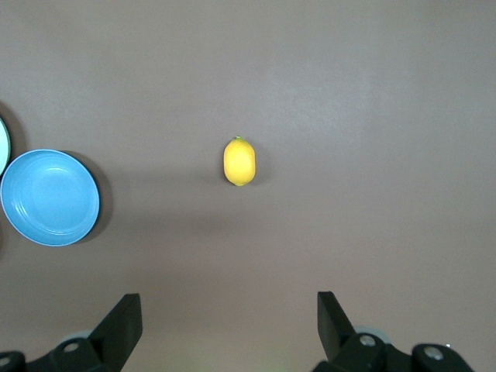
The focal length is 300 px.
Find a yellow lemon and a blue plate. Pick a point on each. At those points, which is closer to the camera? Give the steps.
Yellow lemon: at (238, 153), depth ~ 54.2 cm
Blue plate: at (49, 191), depth ~ 60.7 cm
Depths: 54.2 < 60.7
Answer: yellow lemon
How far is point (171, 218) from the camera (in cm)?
62.3
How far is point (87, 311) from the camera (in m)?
0.666
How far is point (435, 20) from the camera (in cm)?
54.4
